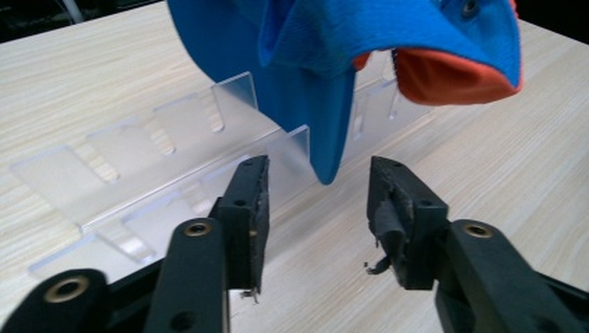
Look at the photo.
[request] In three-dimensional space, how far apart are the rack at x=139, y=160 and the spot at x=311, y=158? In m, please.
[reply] 0.112 m
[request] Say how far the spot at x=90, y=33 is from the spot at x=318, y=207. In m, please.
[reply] 0.356 m
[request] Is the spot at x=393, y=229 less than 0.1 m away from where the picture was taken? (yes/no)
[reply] Yes
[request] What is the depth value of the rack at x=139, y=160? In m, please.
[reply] 0.195 m
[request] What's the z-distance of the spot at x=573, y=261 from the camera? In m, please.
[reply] 0.191 m
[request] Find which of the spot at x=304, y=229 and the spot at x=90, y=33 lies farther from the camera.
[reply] The spot at x=90, y=33
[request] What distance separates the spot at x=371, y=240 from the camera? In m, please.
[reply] 0.201 m
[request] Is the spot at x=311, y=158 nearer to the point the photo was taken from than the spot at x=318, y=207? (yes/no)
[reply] Yes
